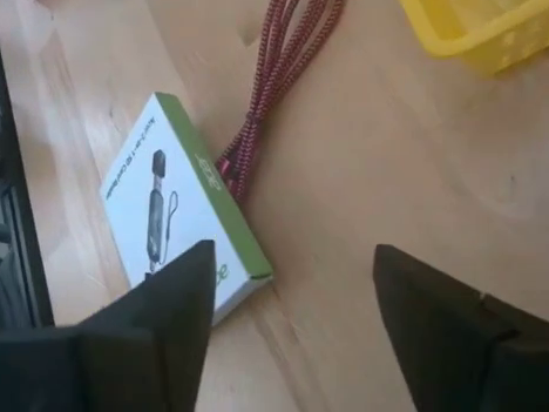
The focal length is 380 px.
Would you need to add to the box at pixel column 170, row 206's x-coordinate to reach the centre's x? Return JSON.
=> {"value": "yes"}
Sorting detections by x ascending, would the small yellow bin at pixel column 488, row 26 come after or before an object sitting exactly at the image centre? Return JSON.
=> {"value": "after"}
For the longest reach from an image edge to the box at pixel column 170, row 206, should the arm enter from the left or right edge? Return JSON.
=> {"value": "right"}
